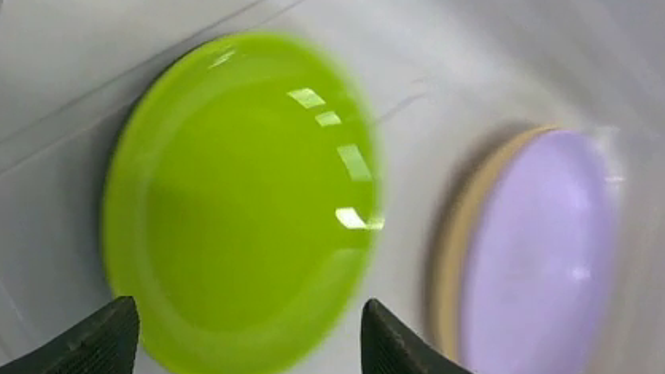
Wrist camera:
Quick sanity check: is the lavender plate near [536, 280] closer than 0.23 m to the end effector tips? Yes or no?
no

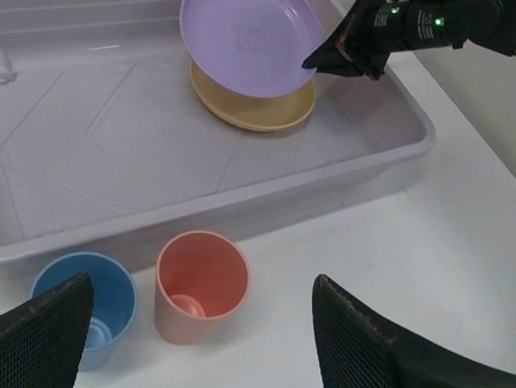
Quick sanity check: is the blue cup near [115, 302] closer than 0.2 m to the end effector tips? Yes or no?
no

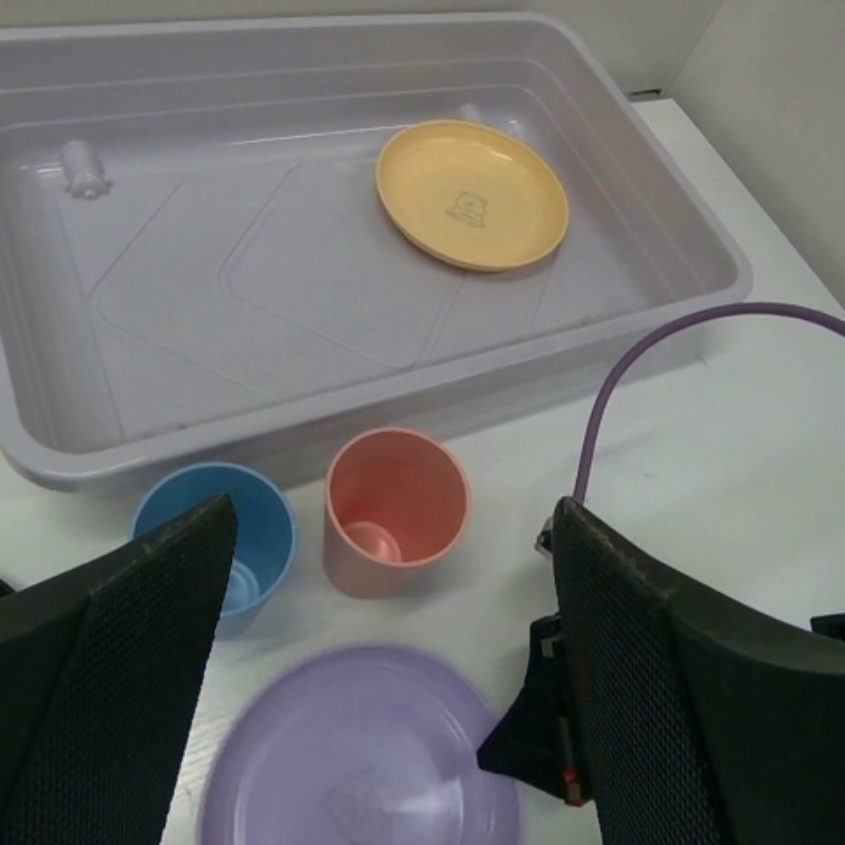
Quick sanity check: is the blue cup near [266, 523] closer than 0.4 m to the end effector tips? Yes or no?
yes

